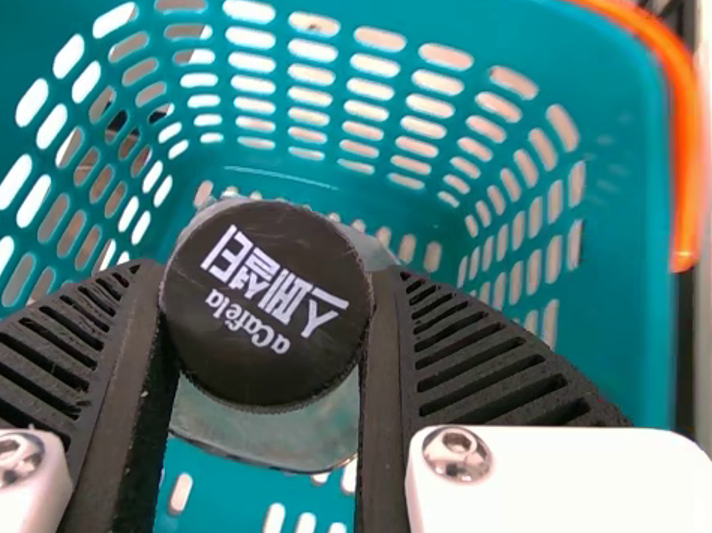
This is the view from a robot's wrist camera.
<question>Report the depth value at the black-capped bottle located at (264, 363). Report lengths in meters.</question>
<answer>The depth is 0.104 metres.</answer>
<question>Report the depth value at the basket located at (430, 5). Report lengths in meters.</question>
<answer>The depth is 0.261 metres.</answer>
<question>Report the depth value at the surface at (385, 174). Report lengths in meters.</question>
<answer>The depth is 0.382 metres.</answer>
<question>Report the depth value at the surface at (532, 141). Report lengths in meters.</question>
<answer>The depth is 0.293 metres.</answer>
